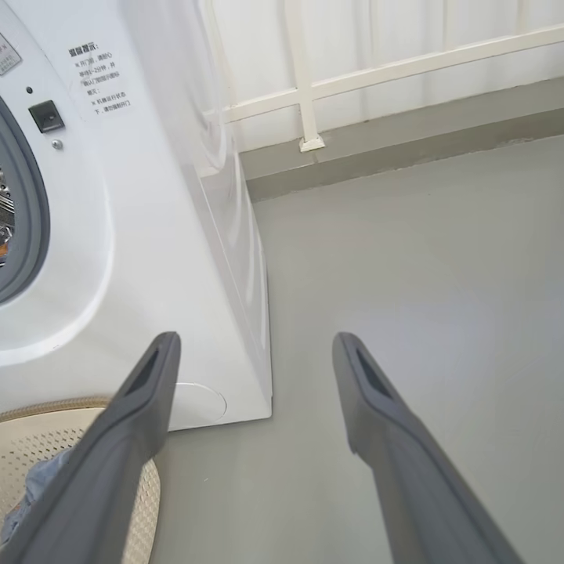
Find the distance between the white washing machine and the camera.

30.7cm

Exceeds 4.4cm in width: the printed notice seen at (x=103, y=84)?

no

i need the depth for the printed notice seen at (x=103, y=84)

27.7cm

